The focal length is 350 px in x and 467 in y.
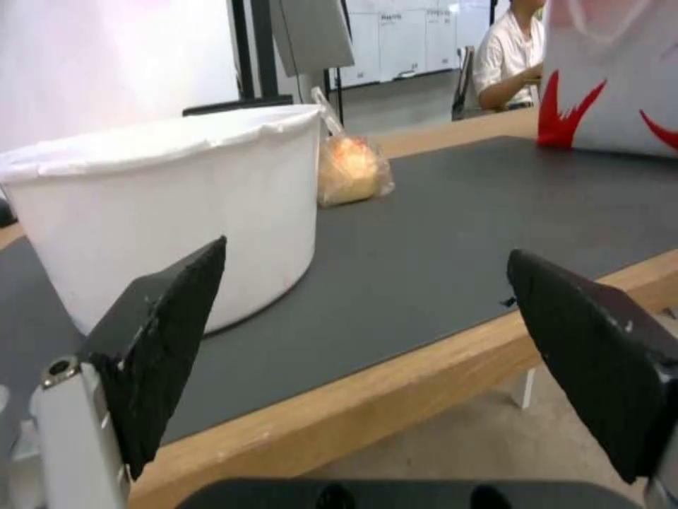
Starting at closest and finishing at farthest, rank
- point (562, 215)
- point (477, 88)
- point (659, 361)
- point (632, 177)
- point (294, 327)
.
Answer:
point (659, 361) < point (294, 327) < point (562, 215) < point (632, 177) < point (477, 88)

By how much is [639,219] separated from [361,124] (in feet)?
9.572

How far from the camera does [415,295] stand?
250mm

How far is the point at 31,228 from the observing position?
0.207m

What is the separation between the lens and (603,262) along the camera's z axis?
10.16 inches

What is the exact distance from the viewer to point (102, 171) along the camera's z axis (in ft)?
0.571

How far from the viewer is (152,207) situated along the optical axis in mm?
193

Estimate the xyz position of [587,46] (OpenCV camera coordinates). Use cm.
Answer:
(33.6, -21.2, 45.8)

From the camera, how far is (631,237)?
28.3cm

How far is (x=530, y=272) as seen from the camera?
108 millimetres

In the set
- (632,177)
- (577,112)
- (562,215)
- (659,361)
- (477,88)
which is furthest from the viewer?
(477,88)

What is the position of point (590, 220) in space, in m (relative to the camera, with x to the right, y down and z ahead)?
(0.231, -0.024, 0.313)

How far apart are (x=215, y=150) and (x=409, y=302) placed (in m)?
0.147

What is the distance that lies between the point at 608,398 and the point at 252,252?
20.1 centimetres

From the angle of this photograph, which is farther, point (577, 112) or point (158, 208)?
point (577, 112)

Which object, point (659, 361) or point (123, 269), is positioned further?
point (123, 269)

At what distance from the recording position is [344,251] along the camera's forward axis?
0.319 m

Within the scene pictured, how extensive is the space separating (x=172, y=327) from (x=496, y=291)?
0.714 feet

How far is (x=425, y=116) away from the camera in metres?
3.325

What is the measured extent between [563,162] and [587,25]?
0.449 ft

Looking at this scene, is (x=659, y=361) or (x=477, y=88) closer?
(x=659, y=361)

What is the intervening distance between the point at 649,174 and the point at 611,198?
0.095 metres

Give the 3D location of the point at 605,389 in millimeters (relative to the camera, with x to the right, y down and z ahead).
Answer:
(64, 24, 81)
